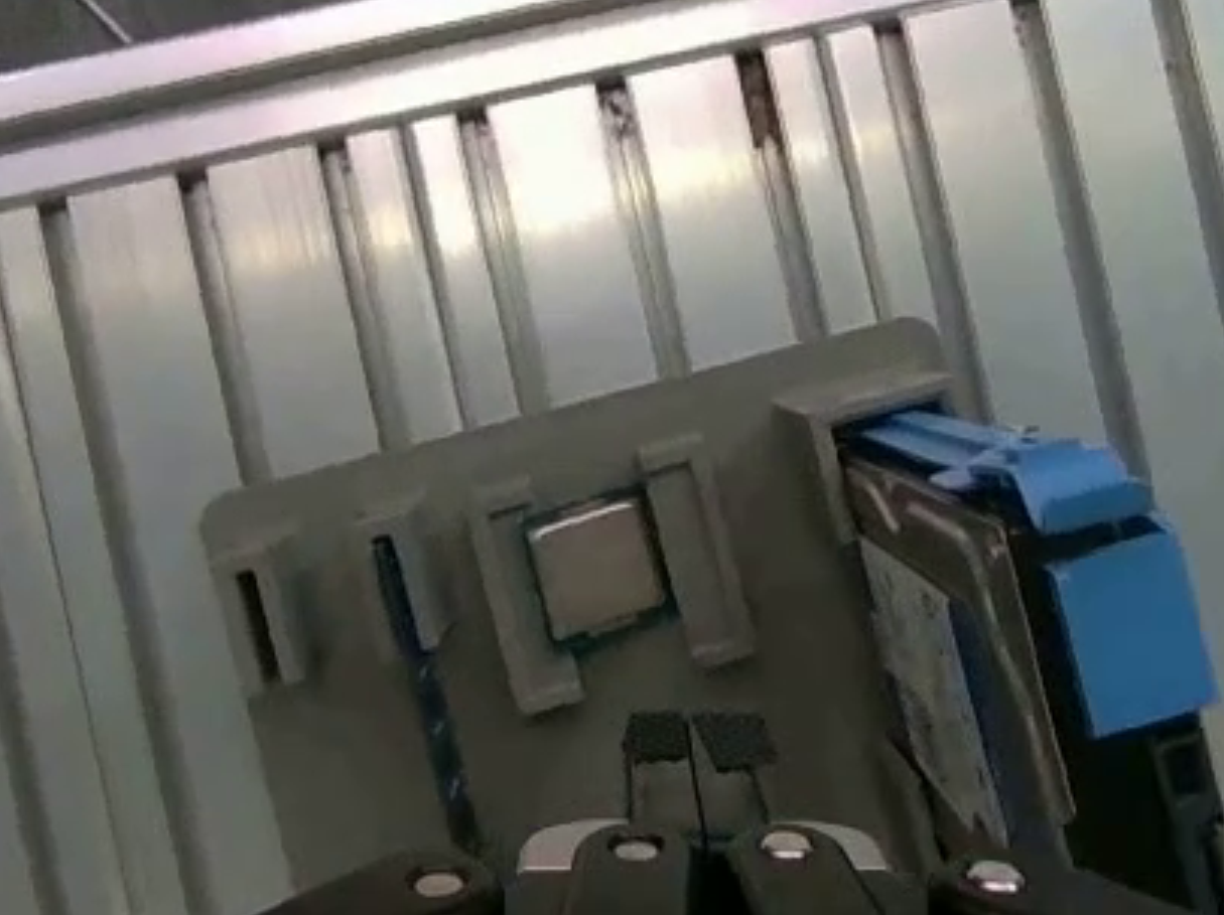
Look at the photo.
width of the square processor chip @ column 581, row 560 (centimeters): 3.2
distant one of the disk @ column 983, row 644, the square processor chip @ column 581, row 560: square processor chip
